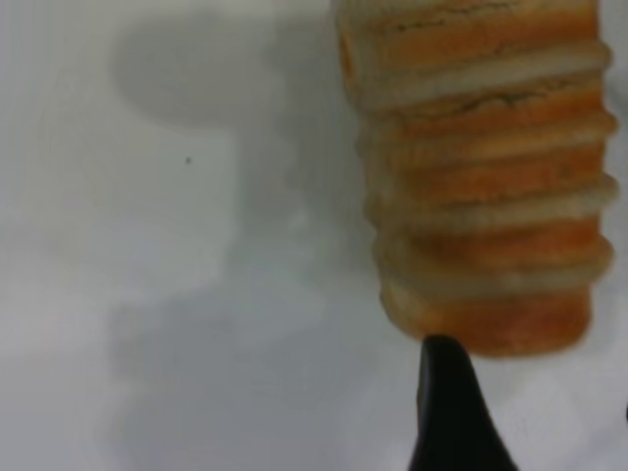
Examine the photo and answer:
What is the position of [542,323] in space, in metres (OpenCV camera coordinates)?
(0.053, 0.019, 0.145)

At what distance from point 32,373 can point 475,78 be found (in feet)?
0.498

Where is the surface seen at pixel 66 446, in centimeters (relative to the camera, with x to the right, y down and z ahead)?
(-7.9, 6.4, 18.9)

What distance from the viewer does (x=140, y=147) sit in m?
0.174

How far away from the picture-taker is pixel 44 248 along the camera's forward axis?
17.7 cm

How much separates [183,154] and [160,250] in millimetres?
30

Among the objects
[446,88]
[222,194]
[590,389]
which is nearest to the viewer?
[446,88]

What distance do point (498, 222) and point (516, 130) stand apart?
0.021m

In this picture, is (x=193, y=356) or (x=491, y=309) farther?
(x=193, y=356)

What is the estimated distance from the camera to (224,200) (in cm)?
17.8

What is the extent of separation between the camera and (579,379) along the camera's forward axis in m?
0.198

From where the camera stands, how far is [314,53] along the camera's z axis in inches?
6.78

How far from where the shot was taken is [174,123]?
0.568 ft

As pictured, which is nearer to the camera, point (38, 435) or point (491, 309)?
point (491, 309)

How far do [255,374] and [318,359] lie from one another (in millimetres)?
20

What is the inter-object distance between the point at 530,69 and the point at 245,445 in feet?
0.455

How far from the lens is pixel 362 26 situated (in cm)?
13.8

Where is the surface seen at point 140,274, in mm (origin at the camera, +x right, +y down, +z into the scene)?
(-54, 9, 181)

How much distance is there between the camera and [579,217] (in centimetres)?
13.9

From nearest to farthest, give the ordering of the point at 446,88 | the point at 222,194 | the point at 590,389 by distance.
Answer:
the point at 446,88 < the point at 222,194 < the point at 590,389

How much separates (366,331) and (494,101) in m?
0.085

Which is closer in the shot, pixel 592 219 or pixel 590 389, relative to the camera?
pixel 592 219

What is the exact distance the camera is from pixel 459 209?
0.138 meters
